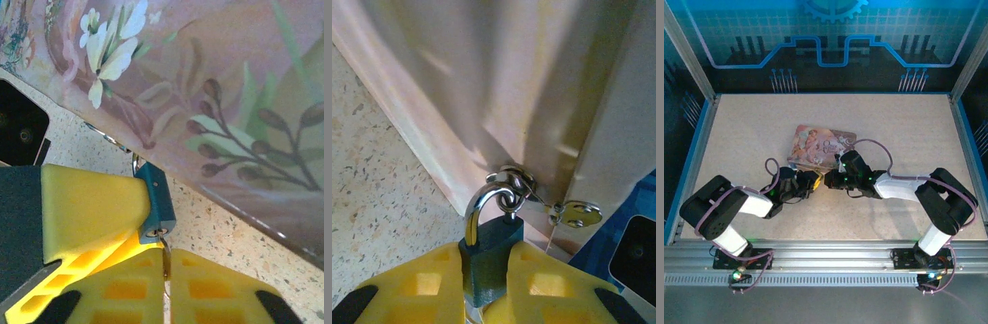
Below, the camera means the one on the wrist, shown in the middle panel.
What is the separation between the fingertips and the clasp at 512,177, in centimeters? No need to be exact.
3cm
